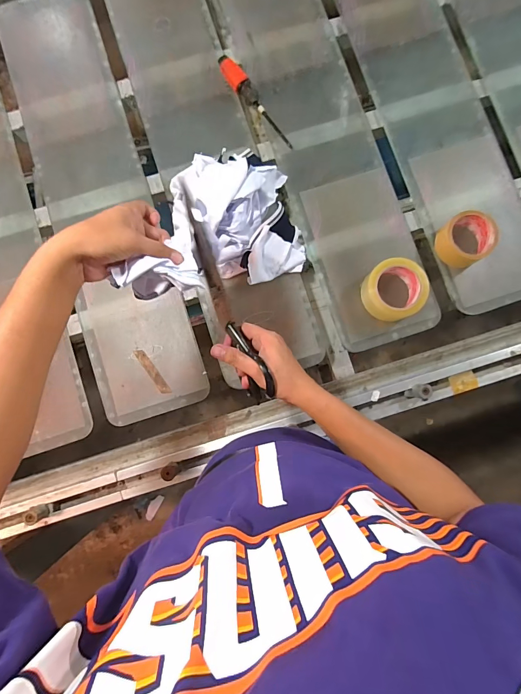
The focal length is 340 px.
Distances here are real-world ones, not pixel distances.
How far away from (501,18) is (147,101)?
70.6 centimetres

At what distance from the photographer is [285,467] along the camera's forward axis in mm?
369

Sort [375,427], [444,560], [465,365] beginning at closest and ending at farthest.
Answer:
[444,560] → [375,427] → [465,365]

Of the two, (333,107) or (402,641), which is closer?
(402,641)

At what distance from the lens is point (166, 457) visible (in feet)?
2.050

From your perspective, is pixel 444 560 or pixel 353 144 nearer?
pixel 444 560

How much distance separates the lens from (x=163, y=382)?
2.119 feet

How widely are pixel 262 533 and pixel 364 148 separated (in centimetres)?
68.9

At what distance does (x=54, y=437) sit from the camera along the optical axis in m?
0.640

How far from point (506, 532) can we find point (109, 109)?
2.906 ft

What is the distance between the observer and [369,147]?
66.7cm

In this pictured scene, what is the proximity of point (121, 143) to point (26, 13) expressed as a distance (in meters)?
0.336

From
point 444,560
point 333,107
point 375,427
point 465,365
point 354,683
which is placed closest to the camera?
point 354,683

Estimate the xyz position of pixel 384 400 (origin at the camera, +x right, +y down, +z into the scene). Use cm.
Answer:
(22.5, 9.6, 62.1)

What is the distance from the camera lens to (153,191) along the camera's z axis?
68.6 centimetres

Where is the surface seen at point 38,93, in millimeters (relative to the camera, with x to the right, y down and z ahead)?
(-433, -495, 679)

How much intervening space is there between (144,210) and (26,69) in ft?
1.840

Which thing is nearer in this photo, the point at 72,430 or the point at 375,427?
the point at 375,427

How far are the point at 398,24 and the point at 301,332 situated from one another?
0.637 metres

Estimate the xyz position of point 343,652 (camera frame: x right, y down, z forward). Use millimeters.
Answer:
(45, 166, 187)

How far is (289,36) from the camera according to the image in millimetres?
685

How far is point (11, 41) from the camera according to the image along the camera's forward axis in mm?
688

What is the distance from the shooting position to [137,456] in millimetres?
630
